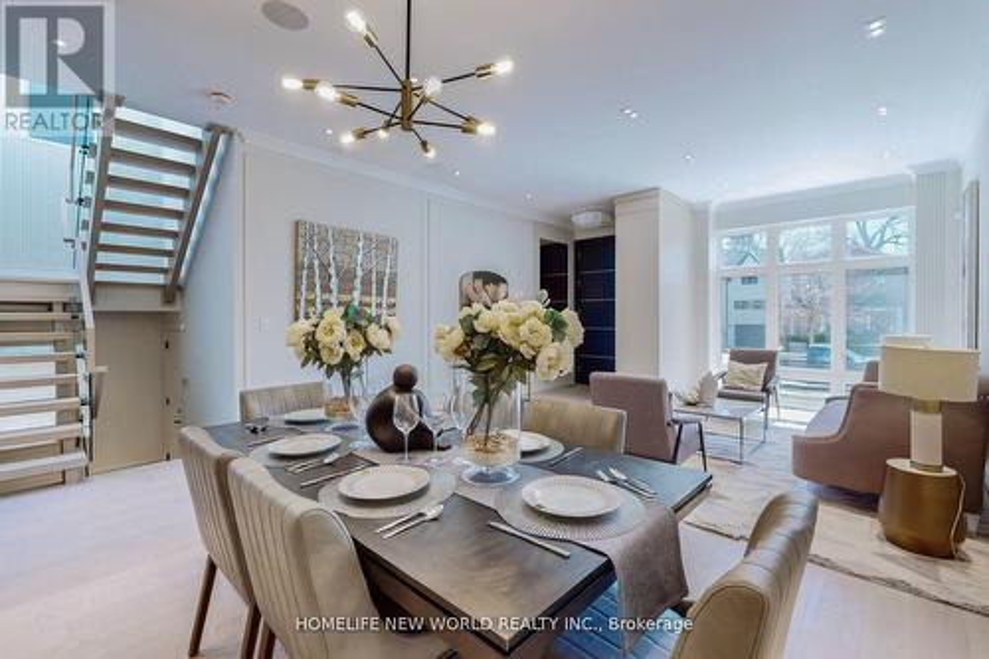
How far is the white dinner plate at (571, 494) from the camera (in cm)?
127.3
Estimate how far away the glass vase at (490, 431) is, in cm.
145.2
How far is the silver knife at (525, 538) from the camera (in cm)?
108.0
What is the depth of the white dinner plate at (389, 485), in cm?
139.0
